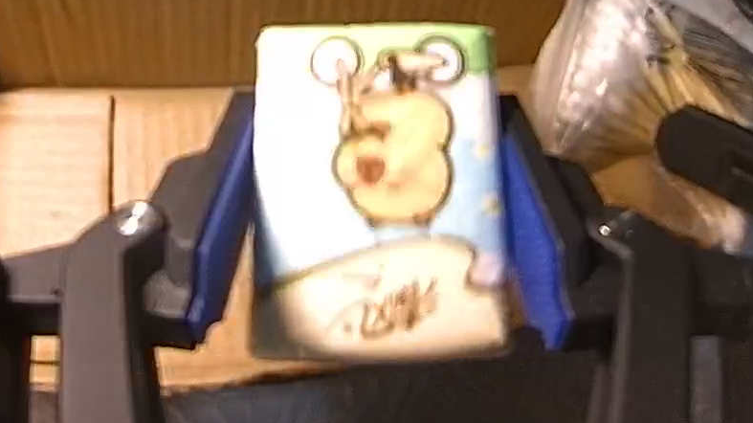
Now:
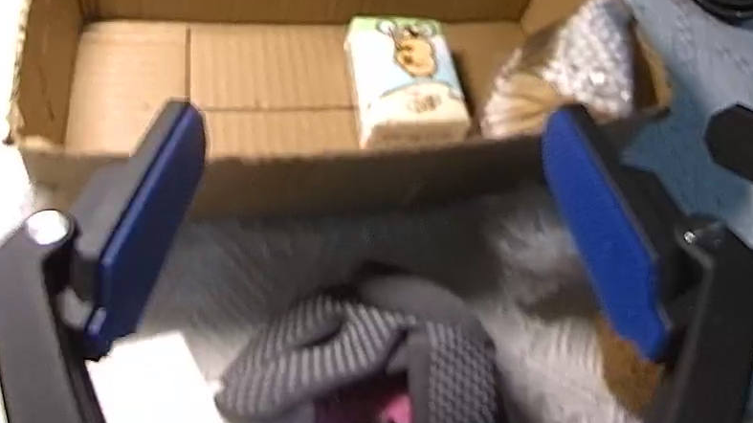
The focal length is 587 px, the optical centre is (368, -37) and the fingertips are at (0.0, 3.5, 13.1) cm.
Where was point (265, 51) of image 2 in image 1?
[213, 124]
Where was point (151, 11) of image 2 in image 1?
[64, 76]
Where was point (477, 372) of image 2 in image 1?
out of view
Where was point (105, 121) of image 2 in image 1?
[5, 233]
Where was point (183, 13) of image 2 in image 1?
[105, 78]
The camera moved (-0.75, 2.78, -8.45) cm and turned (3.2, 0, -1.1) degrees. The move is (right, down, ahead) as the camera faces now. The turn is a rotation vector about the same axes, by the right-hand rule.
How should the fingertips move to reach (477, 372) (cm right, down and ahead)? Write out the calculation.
Same point in image 1: out of view, so can't triangulate
Estimated depth ≈ 14.1 cm
Right of the camera ≈ 3.2 cm
Down from the camera ≈ 12.1 cm
Offset = (right, down, depth) − fingertips = (3.2, 12.1, 14.1) − (0.0, 3.5, 13.1) = (3.2, 8.6, 1.0) cm
Between the fingers? no
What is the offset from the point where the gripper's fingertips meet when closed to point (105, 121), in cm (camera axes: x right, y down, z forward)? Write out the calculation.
Same point in image 1: (5, 233)
Lens distortion: too large to triangulate
Estimated depth ≈ 23.5 cm
Right of the camera ≈ -11.7 cm
Down from the camera ≈ 7.0 cm
Offset = (right, down, depth) − fingertips = (-11.7, 7.0, 23.5) − (0.0, 3.5, 13.1) = (-11.7, 3.5, 10.4) cm
Between the fingers? no
